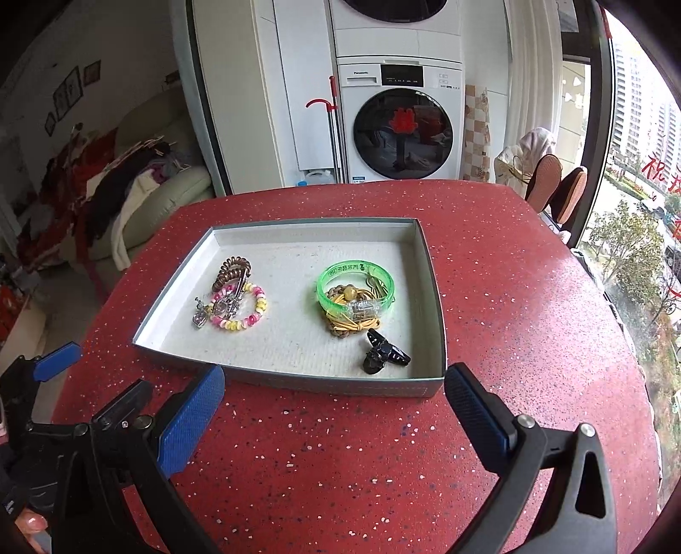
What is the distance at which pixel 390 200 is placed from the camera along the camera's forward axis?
416 millimetres

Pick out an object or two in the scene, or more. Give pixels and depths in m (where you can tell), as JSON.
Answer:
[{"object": "red speckled table", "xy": [511, 298], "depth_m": 0.244}, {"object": "green bangle", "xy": [356, 285]}, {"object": "silver pendant", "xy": [199, 316], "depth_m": 0.261}, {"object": "shallow grey box", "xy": [324, 383], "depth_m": 0.178}, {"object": "brown coil hair tie", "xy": [232, 270]}]

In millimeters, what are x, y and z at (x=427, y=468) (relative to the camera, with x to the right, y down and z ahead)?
(67, 126, 146)

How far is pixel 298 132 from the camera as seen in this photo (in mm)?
1161

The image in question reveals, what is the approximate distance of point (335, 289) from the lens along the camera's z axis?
267 mm

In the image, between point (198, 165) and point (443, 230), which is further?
point (198, 165)

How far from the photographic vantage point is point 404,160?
1158 mm

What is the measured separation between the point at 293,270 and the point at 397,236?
0.449 feet

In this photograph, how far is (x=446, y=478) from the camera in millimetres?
138

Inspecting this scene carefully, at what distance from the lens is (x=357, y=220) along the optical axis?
1.039 feet

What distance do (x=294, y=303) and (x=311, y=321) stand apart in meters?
0.031

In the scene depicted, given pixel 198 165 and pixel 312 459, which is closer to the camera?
pixel 312 459

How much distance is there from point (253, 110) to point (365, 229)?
0.885 m

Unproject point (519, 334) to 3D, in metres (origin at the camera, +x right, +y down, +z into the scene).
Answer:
(0.186, 0.043, 0.211)

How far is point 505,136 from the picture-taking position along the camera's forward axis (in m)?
1.053

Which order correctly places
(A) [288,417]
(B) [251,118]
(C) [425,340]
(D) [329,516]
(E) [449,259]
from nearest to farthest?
(D) [329,516]
(A) [288,417]
(C) [425,340]
(E) [449,259]
(B) [251,118]

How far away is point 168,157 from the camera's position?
3.167ft

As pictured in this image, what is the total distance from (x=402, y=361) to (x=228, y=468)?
6.53 inches
